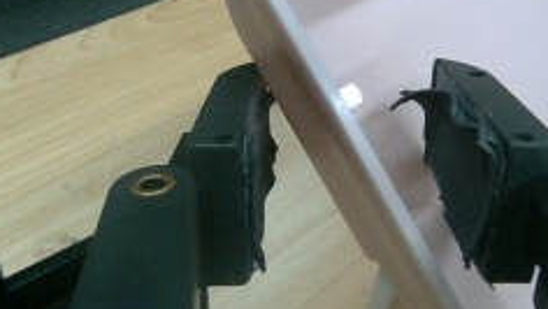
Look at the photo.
I want the one farther from the camera, the spot at pixel (291, 221) or the spot at pixel (546, 212). Answer: It would be the spot at pixel (291, 221).
Is the gap between the camera and the spot at pixel (507, 8) smaller than 87 mm? Answer: Nope
How far back from the lens is the spot at pixel (12, 5), in mm? No need to be exact. Answer: It's 1248 mm away.
How far away from the viewer does the spot at pixel (400, 140) sit, in mm? No need to be exact. Answer: I'd estimate 118 mm.
Range to the spot at pixel (24, 84), in mm? No need to be exact. Answer: The depth is 293 mm.
Any idea how far the spot at pixel (507, 8) is from the spot at pixel (24, 84), in mm? No need to be exact. Answer: Best guess: 256 mm.
what's the real distance the spot at pixel (12, 5) to the spot at pixel (400, 140)
Use mm. No need to be exact. Answer: Around 1357 mm.
